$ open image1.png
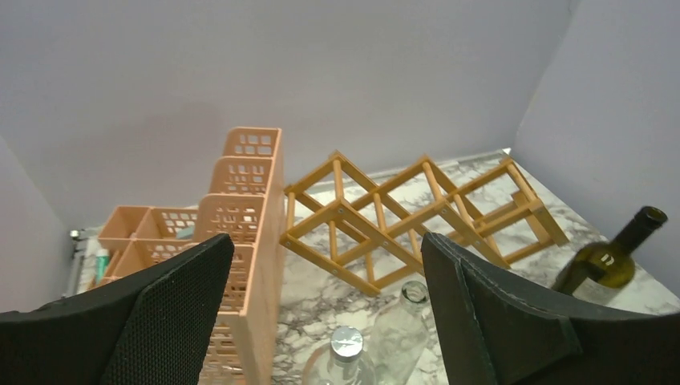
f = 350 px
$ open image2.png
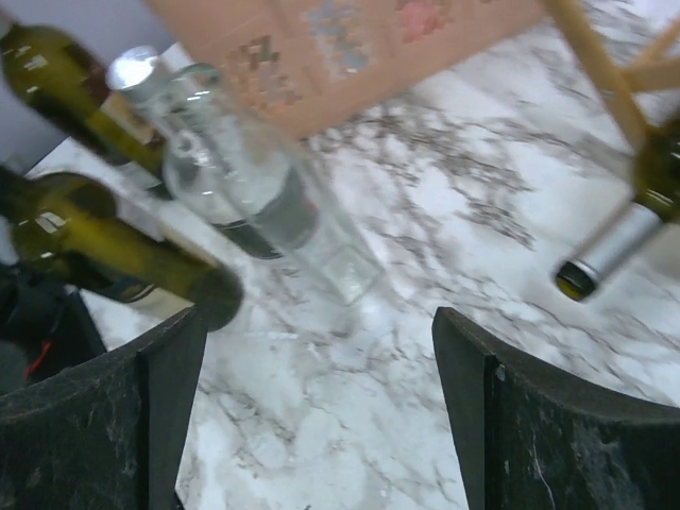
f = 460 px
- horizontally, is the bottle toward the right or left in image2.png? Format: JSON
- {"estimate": "left"}
